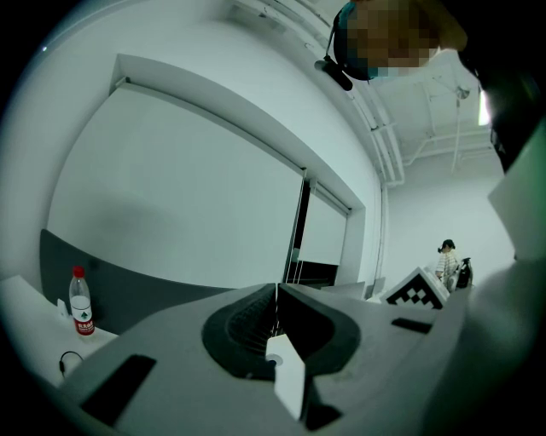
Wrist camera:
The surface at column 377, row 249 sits 1574 mm from the camera.
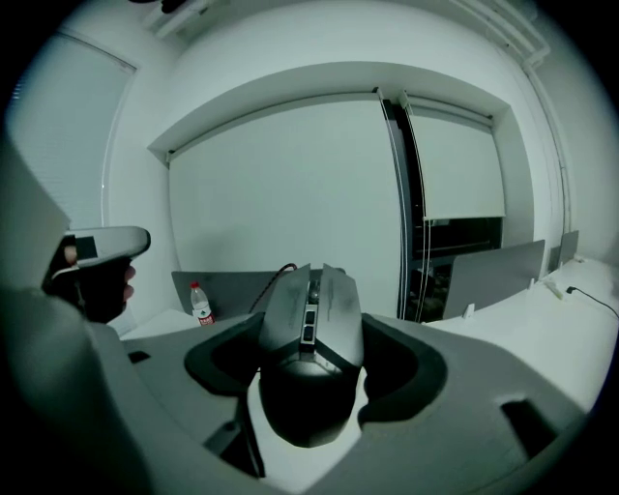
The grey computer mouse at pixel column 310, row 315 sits 99 mm from the camera.
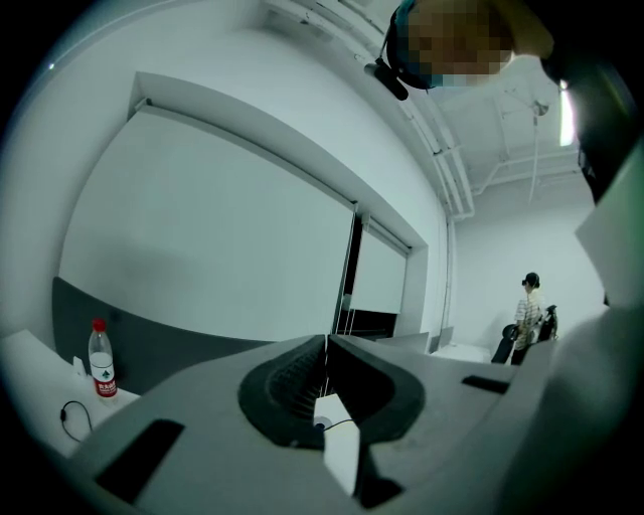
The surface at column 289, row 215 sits 642 mm from the camera.
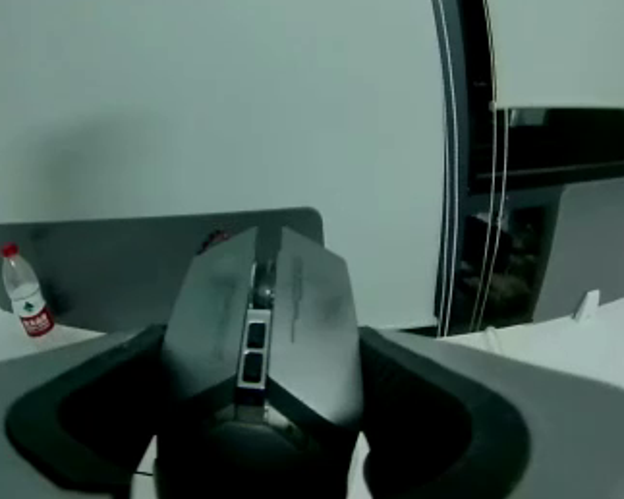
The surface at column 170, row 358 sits 90 mm from the camera.
